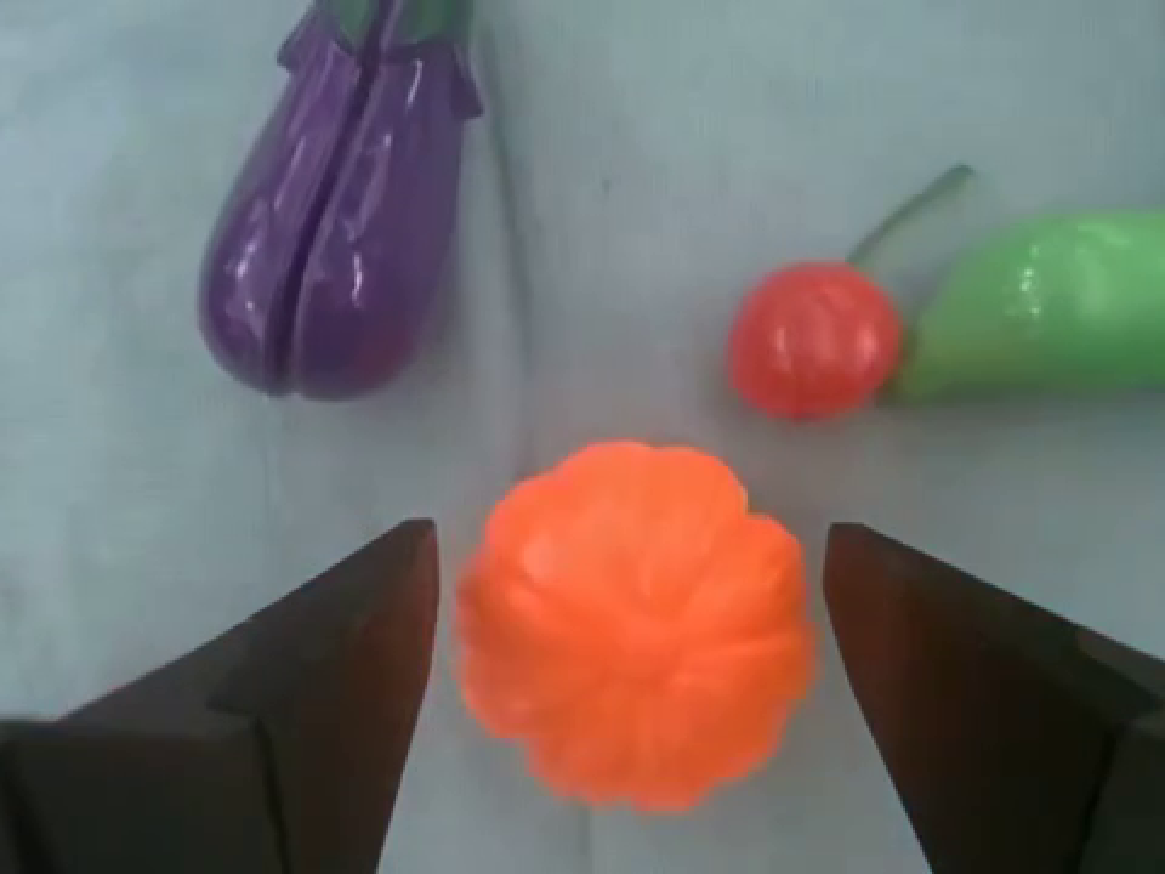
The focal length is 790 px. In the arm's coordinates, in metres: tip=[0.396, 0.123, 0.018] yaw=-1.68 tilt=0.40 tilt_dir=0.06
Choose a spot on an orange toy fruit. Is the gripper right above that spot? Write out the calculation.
Orange toy fruit: at (632, 617)
Going straight down, the gripper lands at: (651, 571)
Offset right in the picture ≈ -0.003 m
Offset up in the picture ≈ -0.004 m
Picture right, in the arm's axes = (cos(yaw), sin(yaw)) = (cos(-1.68), sin(-1.68)) = (-0.109, -0.994)
Picture up, in the arm's axes = (-sin(yaw), cos(yaw)) = (0.994, -0.109)
Move = offset right * picture right + offset up * picture up = -0.003 * (-0.109, -0.994) + (-0.004) * (0.994, -0.109) = (-0.004, 0.003) m
New position = tip + move = (0.396, 0.123) + (-0.004, 0.003) = (0.392, 0.126) m
Distance to move = sqrt((-0.004)^2 + 0.003^2) = 0.005 m
Lined up (within 0.02 m)? 0.005 < 0.02, so yes
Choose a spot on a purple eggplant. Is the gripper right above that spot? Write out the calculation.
Purple eggplant: at (336, 207)
Going straight down, the gripper lands at: (651, 571)
Offset right in the picture ≈ -0.041 m
Offset up in the picture ≈ 0.047 m
Picture right, in the arm's axes = (cos(yaw), sin(yaw)) = (cos(-1.68), sin(-1.68)) = (-0.109, -0.994)
Picture up, in the arm's axes = (-sin(yaw), cos(yaw)) = (0.994, -0.109)
Move = offset right * picture right + offset up * picture up = -0.041 * (-0.109, -0.994) + 0.047 * (0.994, -0.109) = (0.051, 0.036) m
New position = tip + move = (0.396, 0.123) + (0.051, 0.036) = (0.447, 0.159) m
Distance to move = sqrt(0.051^2 + 0.036^2) = 0.062 m
Lined up (within 0.02 m)? 0.062 >= 0.02, so no
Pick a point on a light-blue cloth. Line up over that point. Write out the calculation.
Light-blue cloth: at (40, 438)
Going straight down, the gripper lands at: (651, 571)
Offset right in the picture ≈ -0.104 m
Offset up in the picture ≈ 0.019 m
Picture right, in the arm's axes = (cos(yaw), sin(yaw)) = (cos(-1.68), sin(-1.68)) = (-0.109, -0.994)
Picture up, in the arm's axes = (-sin(yaw), cos(yaw)) = (0.994, -0.109)
Move = offset right * picture right + offset up * picture up = -0.104 * (-0.109, -0.994) + 0.019 * (0.994, -0.109) = (0.030, 0.101) m
New position = tip + move = (0.396, 0.123) + (0.030, 0.101) = (0.426, 0.224) m
Distance to move = sqrt(0.030^2 + 0.101^2) = 0.105 m
Lined up to begin with (within 0.02 m)? 0.105 >= 0.02, so no
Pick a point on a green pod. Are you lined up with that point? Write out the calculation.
Green pod: at (1144, 297)
Going straight down, the gripper lands at: (651, 571)
Offset right in the picture ≈ 0.065 m
Offset up in the picture ≈ 0.037 m
Picture right, in the arm's axes = (cos(yaw), sin(yaw)) = (cos(-1.68), sin(-1.68)) = (-0.109, -0.994)
Picture up, in the arm's axes = (-sin(yaw), cos(yaw)) = (0.994, -0.109)
Move = offset right * picture right + offset up * picture up = 0.065 * (-0.109, -0.994) + 0.037 * (0.994, -0.109) = (0.030, -0.069) m
New position = tip + move = (0.396, 0.123) + (0.030, -0.069) = (0.426, 0.054) m
Distance to move = sqrt(0.030^2 + (-0.069)^2) = 0.075 m
Lined up (within 0.02 m)? 0.075 >= 0.02, so no
